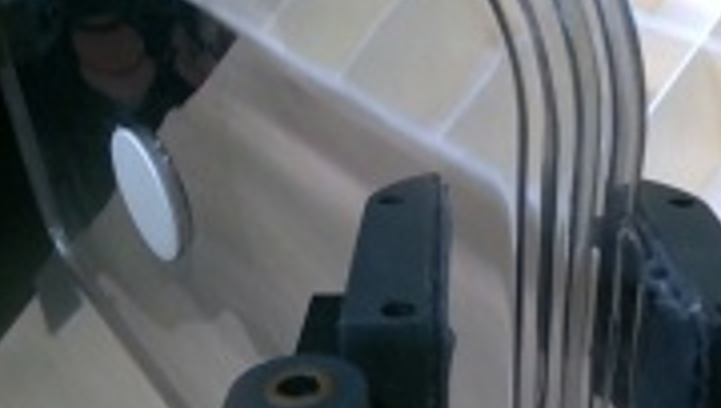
1. Estimate the distance from the camera to the spot at pixel (390, 310). [cm]
8.0
2. Which is nearer to us in this shot, the spot at pixel (574, 266) or the spot at pixel (30, 390)?
spot at pixel (574, 266)
3. From the camera, how far is the spot at pixel (50, 298) (cm)?
44.2
